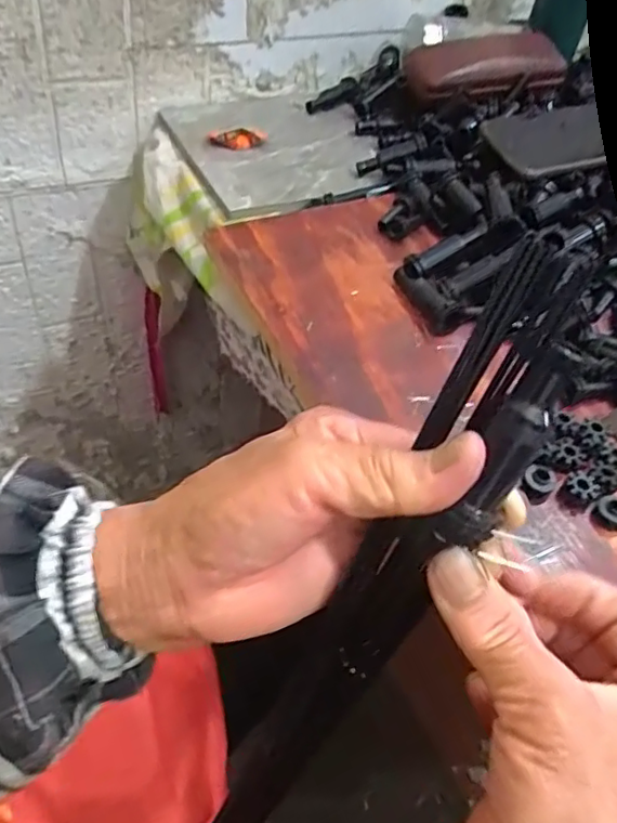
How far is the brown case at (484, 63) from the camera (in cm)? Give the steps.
Endpoints: (402, 79), (561, 54)
Physical size ≈ 15.4 cm
Apparent size = √((561 - 402)² + (79 - 54)²) = 161 px
Focal length ≈ 650 px
Depth = focal length · physical size / apparent size = 650 · 15.4 / 161 = 62.2 cm
